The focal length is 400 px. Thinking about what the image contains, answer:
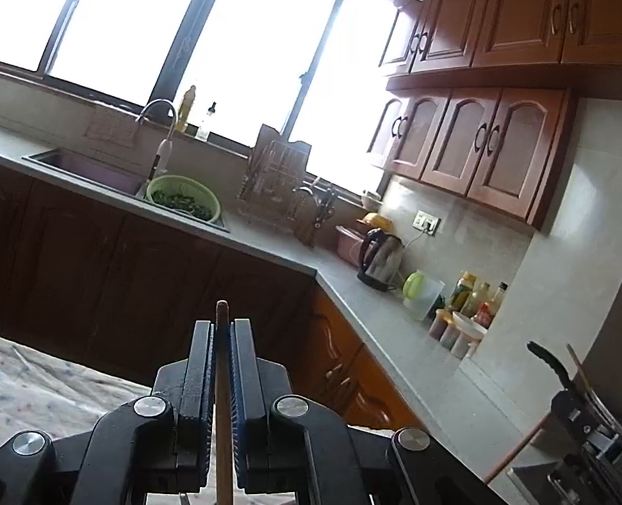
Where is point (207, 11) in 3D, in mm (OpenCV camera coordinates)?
(-468, -1235, 1702)

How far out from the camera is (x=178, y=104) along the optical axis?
1.752 metres

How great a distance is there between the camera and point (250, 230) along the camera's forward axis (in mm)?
1567

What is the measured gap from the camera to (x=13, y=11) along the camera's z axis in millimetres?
1339

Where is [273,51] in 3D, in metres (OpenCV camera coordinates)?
(-0.154, -1.051, 1.888)

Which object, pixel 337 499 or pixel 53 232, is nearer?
pixel 337 499

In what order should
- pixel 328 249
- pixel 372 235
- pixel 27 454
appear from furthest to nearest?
pixel 328 249 > pixel 372 235 > pixel 27 454

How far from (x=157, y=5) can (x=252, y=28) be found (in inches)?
20.23

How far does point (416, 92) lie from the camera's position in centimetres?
169.4

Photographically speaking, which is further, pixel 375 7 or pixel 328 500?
pixel 375 7

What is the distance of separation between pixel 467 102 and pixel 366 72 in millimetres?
866

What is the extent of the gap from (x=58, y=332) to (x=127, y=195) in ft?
1.958

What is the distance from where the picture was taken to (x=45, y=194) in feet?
3.547

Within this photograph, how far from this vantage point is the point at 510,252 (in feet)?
4.387

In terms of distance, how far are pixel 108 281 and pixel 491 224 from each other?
1.464 m

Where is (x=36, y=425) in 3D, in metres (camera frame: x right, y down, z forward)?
(-0.301, 0.210, 0.343)

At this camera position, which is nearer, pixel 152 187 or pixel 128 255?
pixel 128 255

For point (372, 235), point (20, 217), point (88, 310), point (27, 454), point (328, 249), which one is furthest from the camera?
point (328, 249)

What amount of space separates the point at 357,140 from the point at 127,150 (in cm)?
122.1

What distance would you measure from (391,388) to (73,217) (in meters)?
1.101

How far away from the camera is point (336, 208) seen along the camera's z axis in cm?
196.5

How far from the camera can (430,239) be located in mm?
1800

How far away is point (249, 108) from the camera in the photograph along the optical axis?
1.932 meters
